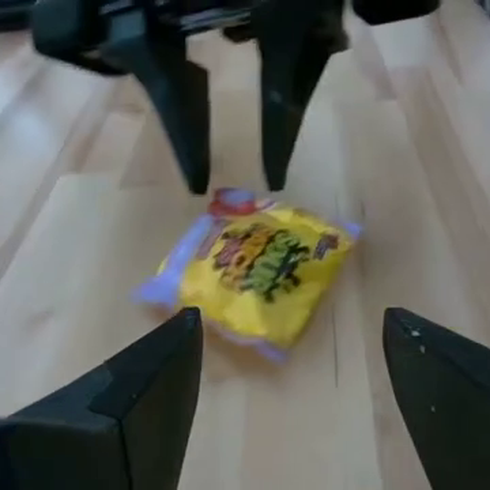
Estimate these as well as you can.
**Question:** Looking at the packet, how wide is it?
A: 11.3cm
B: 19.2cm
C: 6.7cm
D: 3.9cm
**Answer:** C

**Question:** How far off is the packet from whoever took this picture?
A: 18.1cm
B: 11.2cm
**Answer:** A

